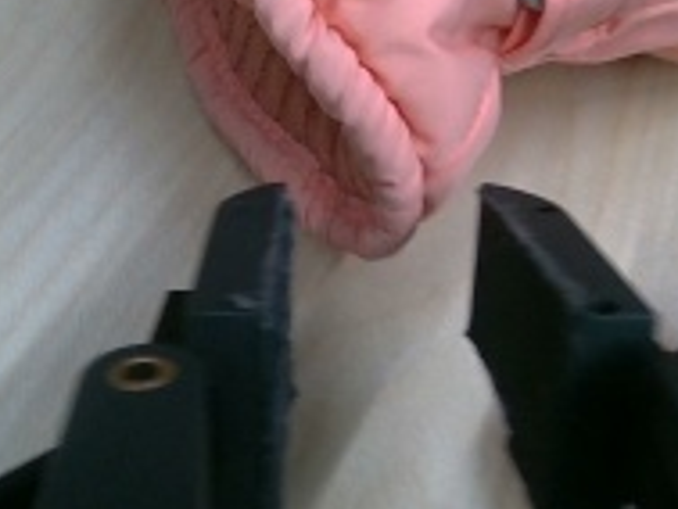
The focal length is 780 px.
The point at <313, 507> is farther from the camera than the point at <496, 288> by 28 mm.
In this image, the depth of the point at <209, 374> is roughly 74 mm.
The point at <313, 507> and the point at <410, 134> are 60 mm apart.
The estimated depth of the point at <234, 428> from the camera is 76 mm.
